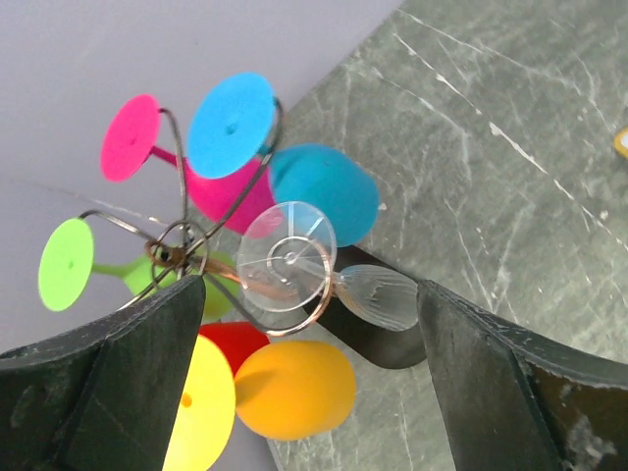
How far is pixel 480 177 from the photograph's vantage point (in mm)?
493

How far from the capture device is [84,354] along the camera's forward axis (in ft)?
0.249

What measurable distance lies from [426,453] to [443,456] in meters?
0.019

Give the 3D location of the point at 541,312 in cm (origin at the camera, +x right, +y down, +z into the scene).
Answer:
(25.3, 8.3, 42.3)

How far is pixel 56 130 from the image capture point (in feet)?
1.732

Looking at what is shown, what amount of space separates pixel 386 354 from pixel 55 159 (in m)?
0.544

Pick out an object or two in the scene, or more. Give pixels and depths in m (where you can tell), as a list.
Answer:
- wine glass rack (175, 251)
- table (510, 128): 0.488 m

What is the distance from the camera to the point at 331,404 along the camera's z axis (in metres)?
0.300

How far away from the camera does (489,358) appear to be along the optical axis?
3.59 inches

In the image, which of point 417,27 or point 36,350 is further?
point 417,27

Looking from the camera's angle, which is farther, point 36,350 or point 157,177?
point 157,177

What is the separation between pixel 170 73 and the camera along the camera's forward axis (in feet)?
1.783

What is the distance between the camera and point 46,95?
0.489 meters

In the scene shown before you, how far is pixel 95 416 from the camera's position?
0.257 feet

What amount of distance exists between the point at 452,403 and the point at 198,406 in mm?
147

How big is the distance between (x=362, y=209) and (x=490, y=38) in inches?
14.86

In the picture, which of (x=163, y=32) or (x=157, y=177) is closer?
(x=163, y=32)

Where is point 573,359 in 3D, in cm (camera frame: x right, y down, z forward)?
(5.1, 2.4, 7.4)
